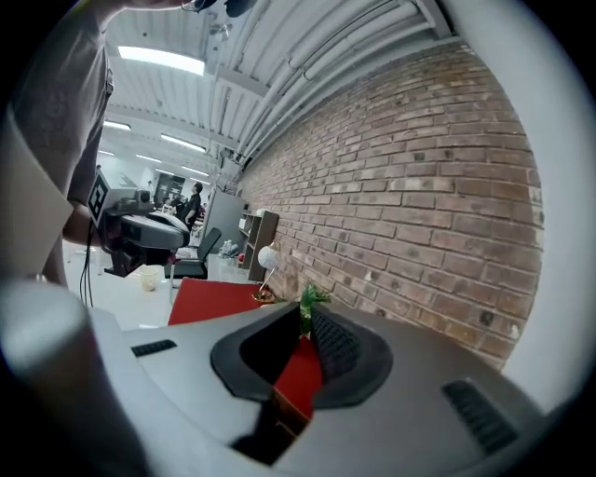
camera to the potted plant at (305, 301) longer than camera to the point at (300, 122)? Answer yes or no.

no

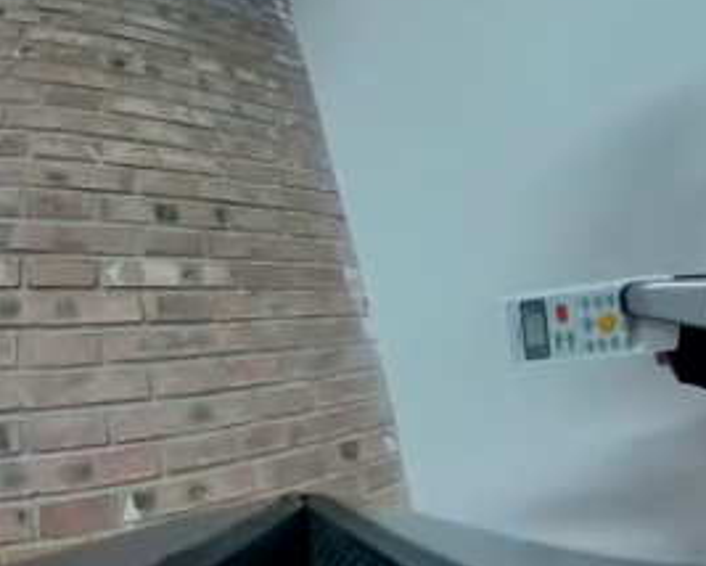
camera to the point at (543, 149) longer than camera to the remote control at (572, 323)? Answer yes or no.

yes

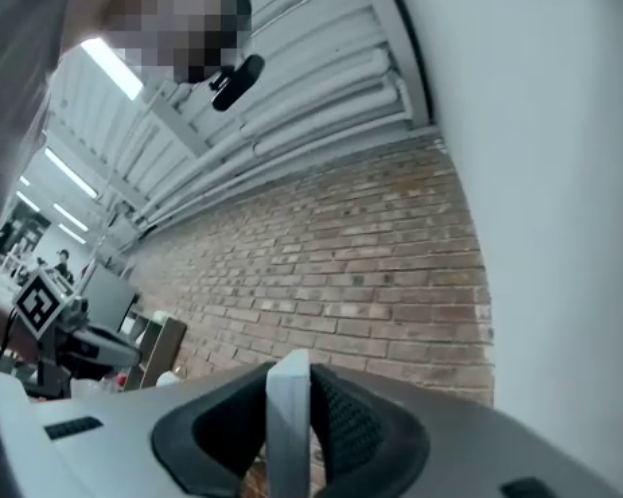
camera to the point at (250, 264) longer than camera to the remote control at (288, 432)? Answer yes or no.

yes

